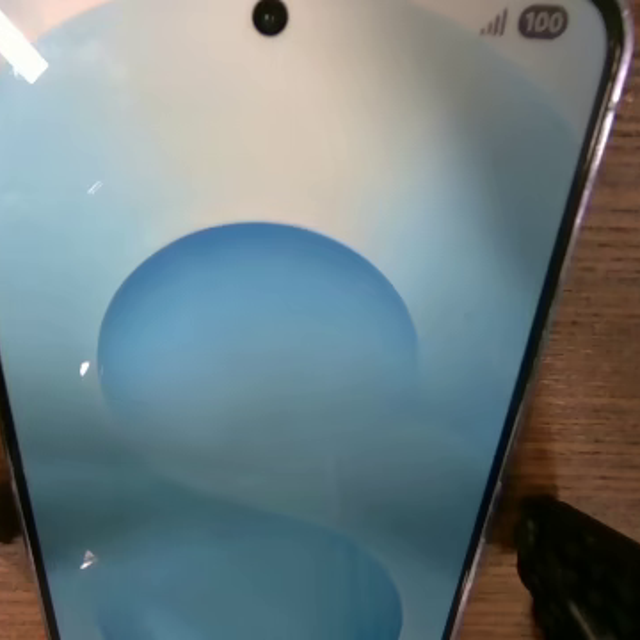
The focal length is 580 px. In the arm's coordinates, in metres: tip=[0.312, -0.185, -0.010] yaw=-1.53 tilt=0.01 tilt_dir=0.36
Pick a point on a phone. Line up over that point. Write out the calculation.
Phone: pixel (271, 180)
Spot straight below the gripper: (259, 525)
Offset right in the image ≈ 0.001 m
Offset up in the image ≈ 0.058 m
Image right, in the arm's axes = (cos(yaw), sin(yaw)) = (cos(-1.53), sin(-1.53)) = (0.041, -0.999)
Image up, in the arm's axes = (-sin(yaw), cos(yaw)) = (0.999, 0.041)
Move = offset right * image right + offset up * image up = 0.001 * (0.041, -0.999) + 0.058 * (0.999, 0.041) = (0.058, 0.001) m
Target = tip + move = (0.312, -0.185) + (0.058, 0.001) = (0.370, -0.184) m
Distance to move = sqrt(0.058^2 + 0.001^2) = 0.058 m
Already lined up (within 0.02 m)? 0.058 >= 0.02, so no
